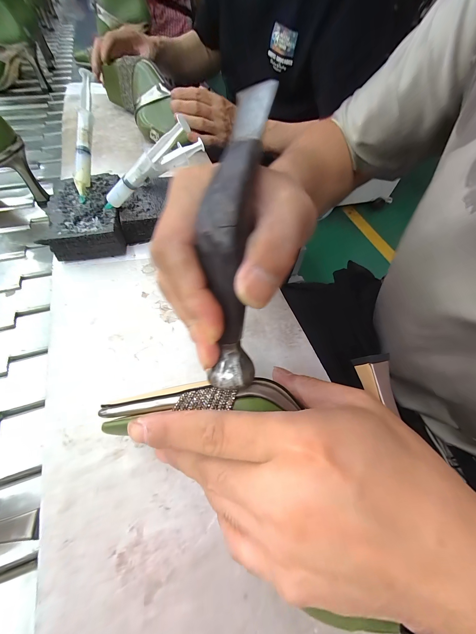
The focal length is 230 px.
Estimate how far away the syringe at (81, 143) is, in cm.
28.4
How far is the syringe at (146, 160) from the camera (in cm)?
24.9
